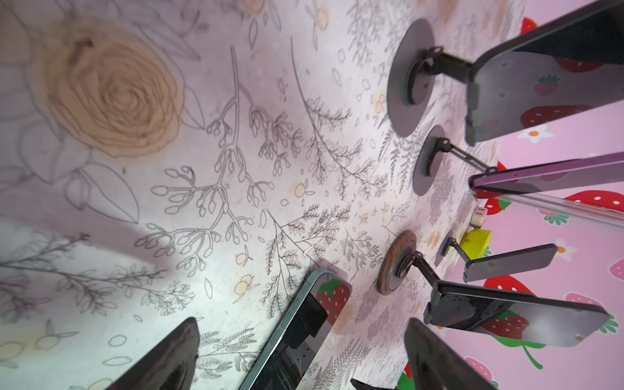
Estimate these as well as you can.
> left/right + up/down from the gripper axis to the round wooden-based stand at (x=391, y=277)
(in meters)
Right by 0.120 meters, down by 0.124 meters
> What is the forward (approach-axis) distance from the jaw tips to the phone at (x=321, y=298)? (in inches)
2.9 inches
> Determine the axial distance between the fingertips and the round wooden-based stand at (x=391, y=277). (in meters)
0.157 meters
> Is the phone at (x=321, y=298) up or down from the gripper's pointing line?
Down
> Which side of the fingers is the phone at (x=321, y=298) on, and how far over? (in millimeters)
Right by 18 millimeters
